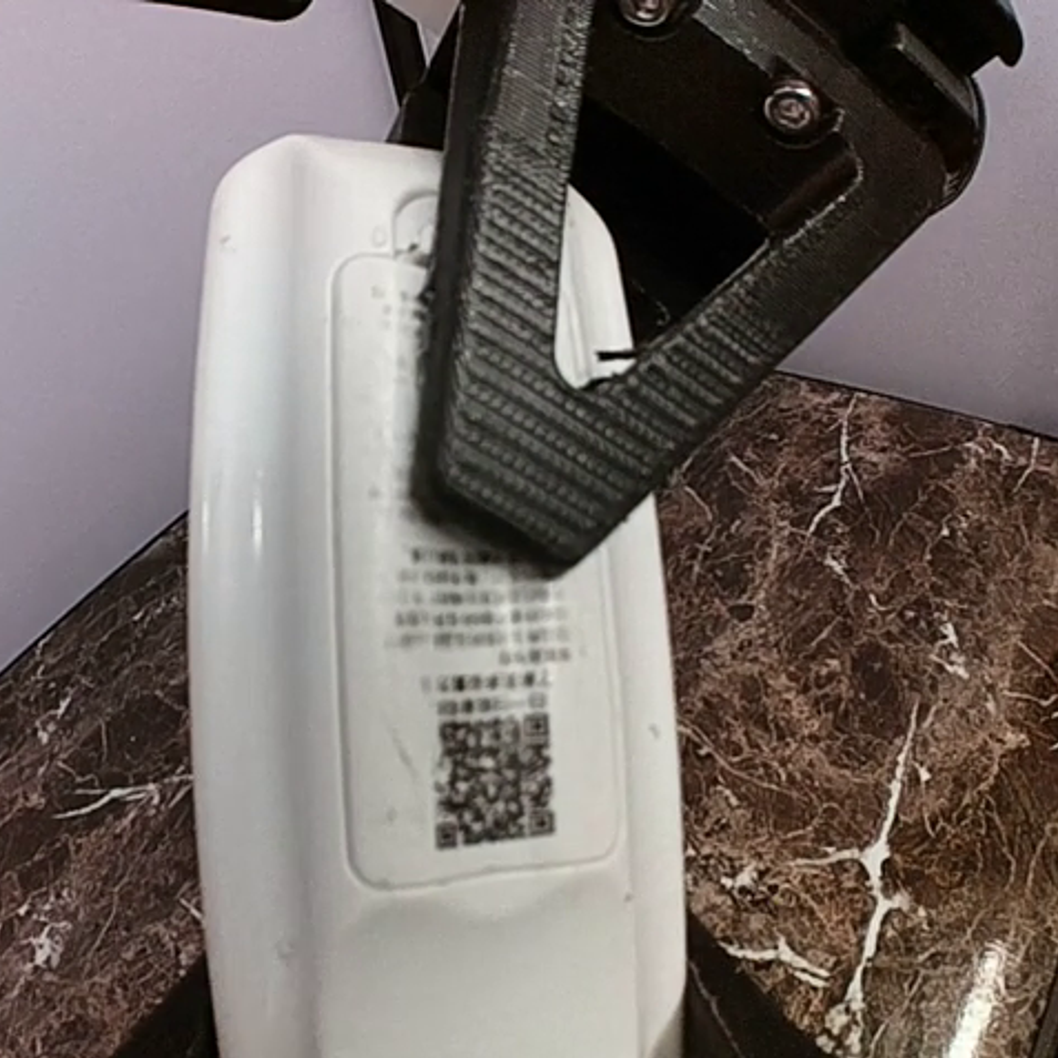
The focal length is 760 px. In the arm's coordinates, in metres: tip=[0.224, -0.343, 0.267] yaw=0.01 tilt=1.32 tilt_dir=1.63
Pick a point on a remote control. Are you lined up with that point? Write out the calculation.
Remote control: pixel (464, 733)
Where the gripper would land if lowered straight down: (463, 939)
Error right in the image ≈ 0.008 m
Error up in the image ≈ 0.000 m
Image right, in the arm's axes = (cos(yaw), sin(yaw)) = (cos(0.01), sin(0.01)) = (1.000, 0.010)
Image up, in the arm's axes = (-sin(yaw), cos(yaw)) = (-0.010, 1.000)
Move = error right * image right + error up * image up = 0.008 * (1.000, 0.010) + 0.000 * (-0.010, 1.000) = (0.008, 0.000) m
Target = tip + move = (0.224, -0.343) + (0.008, 0.000) = (0.232, -0.343) m
Distance to move = sqrt(0.008^2 + 0.000^2) = 0.008 m
Lined up (within 0.02 m)? 0.008 < 0.02, so yes
